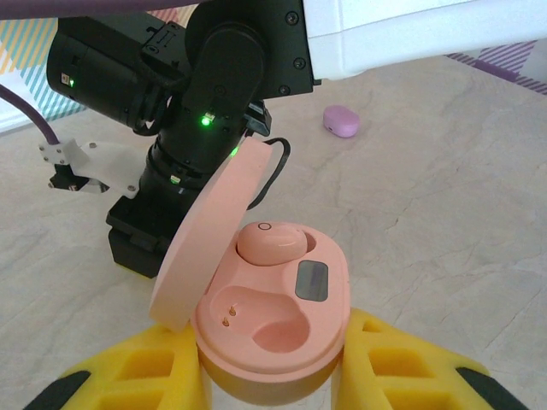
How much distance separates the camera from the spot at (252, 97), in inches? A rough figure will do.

About 7 inches.

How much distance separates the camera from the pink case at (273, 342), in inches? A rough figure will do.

About 3 inches.

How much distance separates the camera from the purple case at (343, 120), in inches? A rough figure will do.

About 19 inches.

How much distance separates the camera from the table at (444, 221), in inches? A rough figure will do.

About 15 inches.

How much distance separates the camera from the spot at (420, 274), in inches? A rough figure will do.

About 13 inches.

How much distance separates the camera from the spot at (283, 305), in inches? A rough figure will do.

About 3 inches.

